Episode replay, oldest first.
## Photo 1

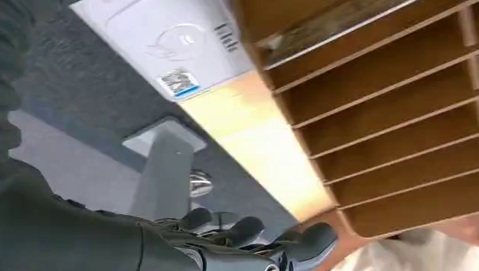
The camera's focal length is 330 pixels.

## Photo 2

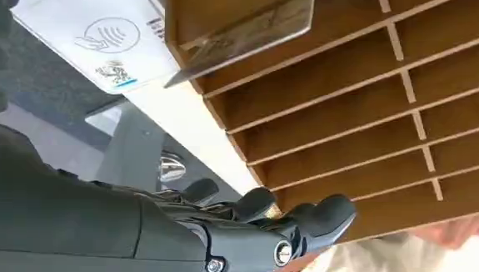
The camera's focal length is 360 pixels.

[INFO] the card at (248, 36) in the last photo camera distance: 142 mm
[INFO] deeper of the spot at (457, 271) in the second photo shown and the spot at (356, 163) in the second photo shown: The spot at (457, 271) in the second photo shown
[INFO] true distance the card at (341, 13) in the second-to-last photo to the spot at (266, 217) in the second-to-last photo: 2726 mm
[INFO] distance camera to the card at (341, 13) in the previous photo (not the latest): 144 mm
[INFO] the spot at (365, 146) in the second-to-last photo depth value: 220 mm
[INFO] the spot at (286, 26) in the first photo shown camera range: 170 mm
